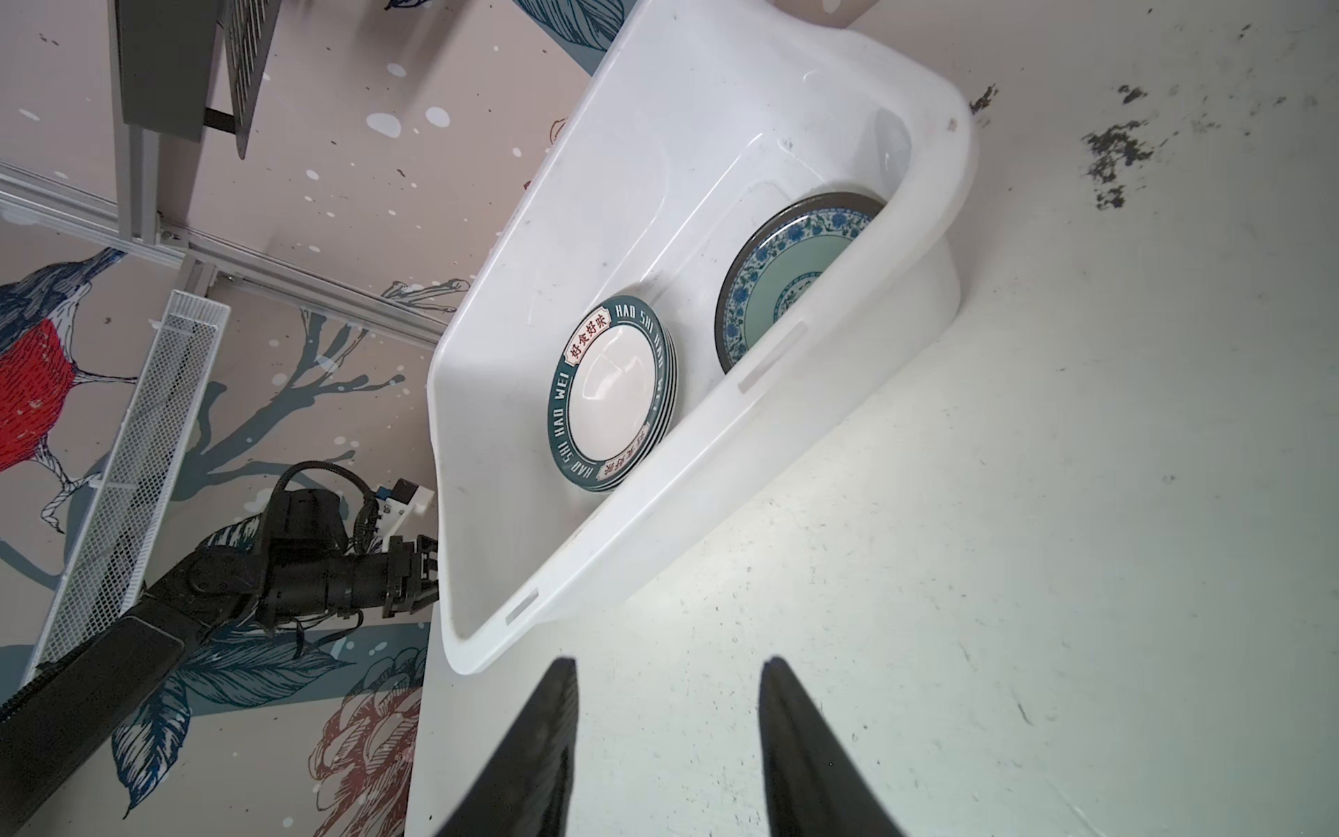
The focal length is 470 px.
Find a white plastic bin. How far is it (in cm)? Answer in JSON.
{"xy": [741, 109], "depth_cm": 40.5}
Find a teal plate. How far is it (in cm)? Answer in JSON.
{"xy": [792, 248], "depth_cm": 36.6}
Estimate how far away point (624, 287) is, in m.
0.50
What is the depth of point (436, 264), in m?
0.71
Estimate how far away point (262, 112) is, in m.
0.49
